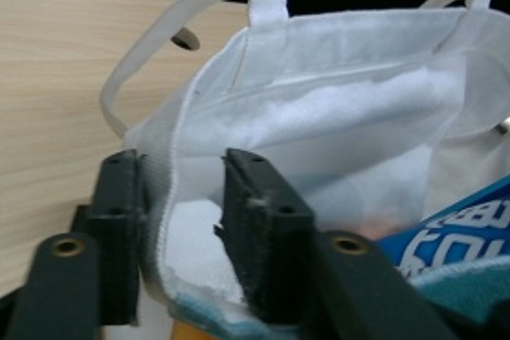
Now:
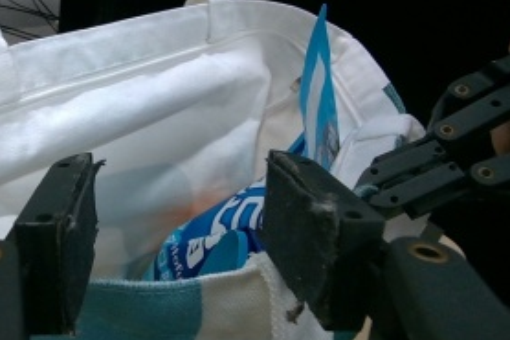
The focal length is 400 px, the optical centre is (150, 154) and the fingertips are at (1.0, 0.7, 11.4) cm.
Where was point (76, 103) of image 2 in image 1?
[306, 100]
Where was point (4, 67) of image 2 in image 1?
[275, 46]
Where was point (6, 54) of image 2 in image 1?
[283, 30]
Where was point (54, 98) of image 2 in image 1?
[290, 88]
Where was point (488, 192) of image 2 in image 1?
out of view
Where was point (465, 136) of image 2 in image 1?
out of view
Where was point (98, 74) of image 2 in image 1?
[337, 69]
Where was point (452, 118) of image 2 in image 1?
out of view
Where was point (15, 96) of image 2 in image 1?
[266, 81]
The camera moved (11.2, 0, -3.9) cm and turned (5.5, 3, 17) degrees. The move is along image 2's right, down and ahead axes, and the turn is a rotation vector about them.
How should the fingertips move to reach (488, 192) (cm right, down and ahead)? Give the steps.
In image 1: out of view, so can't triangulate
Depth by eye ≈ 16.2 cm
Right of the camera ≈ 13.9 cm
Down from the camera ≈ 1.5 cm
From the fingertips = (right, down, depth) − fingertips = (13.9, 1.5, 16.2) − (1.0, 0.7, 11.4) = (12.9, 0.8, 4.8) cm
Between the fingers? no
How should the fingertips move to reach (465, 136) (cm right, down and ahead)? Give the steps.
In image 1: out of view, so can't triangulate
Depth by eye ≈ 17.0 cm
Right of the camera = (x − centre x) × depth / focal length = (465 − 150) × 17.0 / 400 = 13.4 cm
Down from the camera = (y − centre y) × depth / focal length = (136 − 154) × 17.0 / 400 = -0.8 cm
From the fingertips = (right, down, depth) − fingertips = (13.4, -0.8, 17.0) − (1.0, 0.7, 11.4) = (12.4, -1.5, 5.6) cm
Between the fingers? no
